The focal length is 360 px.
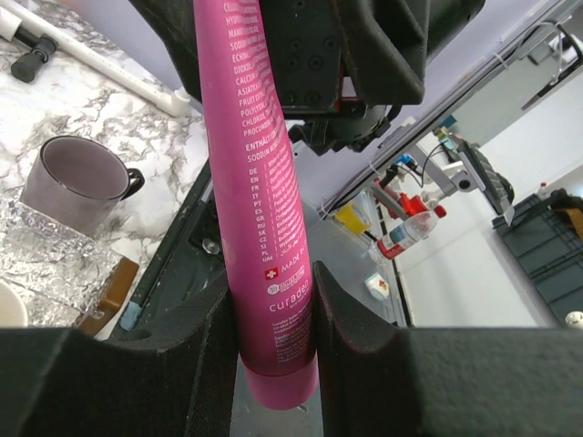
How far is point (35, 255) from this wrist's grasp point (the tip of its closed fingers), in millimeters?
277

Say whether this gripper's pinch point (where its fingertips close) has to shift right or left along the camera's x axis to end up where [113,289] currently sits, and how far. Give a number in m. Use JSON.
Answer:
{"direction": "left", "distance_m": 0.162}

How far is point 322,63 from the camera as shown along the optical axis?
0.145m

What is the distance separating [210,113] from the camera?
0.306 feet

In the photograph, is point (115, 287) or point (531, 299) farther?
point (531, 299)

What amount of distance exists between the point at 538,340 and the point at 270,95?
3.27 inches

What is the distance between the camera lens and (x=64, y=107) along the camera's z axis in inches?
21.01

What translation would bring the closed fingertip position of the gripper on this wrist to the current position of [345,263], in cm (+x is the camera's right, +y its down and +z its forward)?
(13.0, 8.0, 71.6)

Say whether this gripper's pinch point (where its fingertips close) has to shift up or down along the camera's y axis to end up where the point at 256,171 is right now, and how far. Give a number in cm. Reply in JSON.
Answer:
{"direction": "up", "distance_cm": 3.2}

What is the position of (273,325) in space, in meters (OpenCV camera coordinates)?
(-0.006, 0.032, 0.110)

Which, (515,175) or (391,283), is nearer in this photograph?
(391,283)

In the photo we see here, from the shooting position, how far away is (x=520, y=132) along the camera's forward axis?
117.83 inches

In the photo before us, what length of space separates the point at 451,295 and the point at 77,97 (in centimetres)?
270.4

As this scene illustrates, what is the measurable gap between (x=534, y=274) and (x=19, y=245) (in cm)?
257.9

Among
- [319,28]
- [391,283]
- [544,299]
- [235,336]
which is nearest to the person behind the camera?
[235,336]

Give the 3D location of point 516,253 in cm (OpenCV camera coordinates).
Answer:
(148.3, 20.5, 236.8)

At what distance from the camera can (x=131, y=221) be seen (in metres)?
0.495

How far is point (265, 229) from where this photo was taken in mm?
100

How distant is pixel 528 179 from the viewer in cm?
266.8

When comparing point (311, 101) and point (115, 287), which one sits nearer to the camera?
point (311, 101)

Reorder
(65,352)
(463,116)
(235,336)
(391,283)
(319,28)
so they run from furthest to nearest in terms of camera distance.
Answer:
(463,116) → (391,283) → (319,28) → (235,336) → (65,352)

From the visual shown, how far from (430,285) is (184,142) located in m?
2.639

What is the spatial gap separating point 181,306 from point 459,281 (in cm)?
290.2

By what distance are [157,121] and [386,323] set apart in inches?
27.60

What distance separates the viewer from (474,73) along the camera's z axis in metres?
0.732

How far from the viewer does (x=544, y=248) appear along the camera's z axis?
87.52 inches

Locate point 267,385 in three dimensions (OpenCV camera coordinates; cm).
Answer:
(-0.9, 5.5, 12.1)
